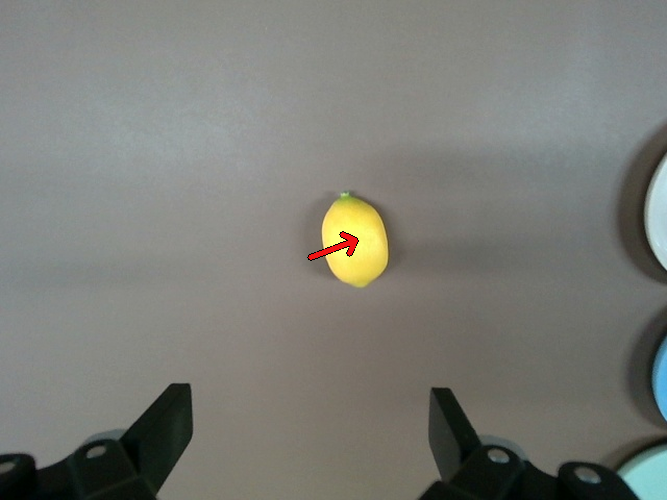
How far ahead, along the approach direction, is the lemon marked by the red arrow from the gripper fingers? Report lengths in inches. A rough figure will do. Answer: 8 in
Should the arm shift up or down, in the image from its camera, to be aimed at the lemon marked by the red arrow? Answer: up
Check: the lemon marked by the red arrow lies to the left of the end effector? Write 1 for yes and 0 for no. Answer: 0
